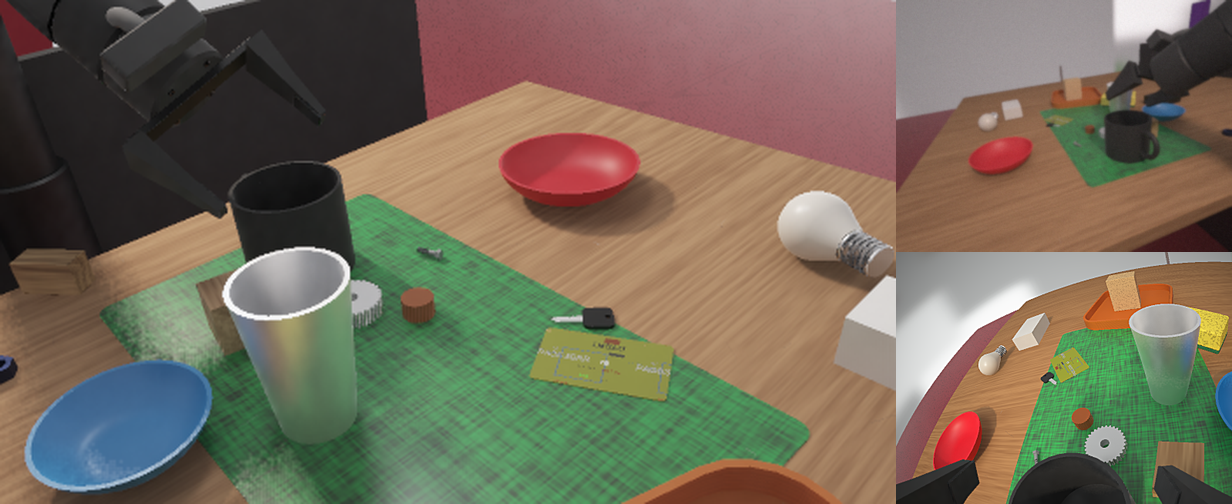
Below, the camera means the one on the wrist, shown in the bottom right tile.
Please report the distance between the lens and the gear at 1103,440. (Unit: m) The gear at 1103,440 appears at a camera distance of 0.194 m.
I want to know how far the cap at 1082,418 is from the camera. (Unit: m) Along the camera's viewing axis, the cap at 1082,418 is 0.222 m out.
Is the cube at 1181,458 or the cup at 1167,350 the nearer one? Weighing the cube at 1181,458 against the cup at 1167,350 for camera distance, the nearer is the cube.
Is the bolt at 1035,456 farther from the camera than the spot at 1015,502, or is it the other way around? For the bolt at 1035,456 versus the spot at 1015,502, the deeper object is the bolt at 1035,456.
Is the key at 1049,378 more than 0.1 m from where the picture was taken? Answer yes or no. Yes
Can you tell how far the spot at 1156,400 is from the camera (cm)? From the viewpoint of this photo, the spot at 1156,400 is 21.0 cm away.
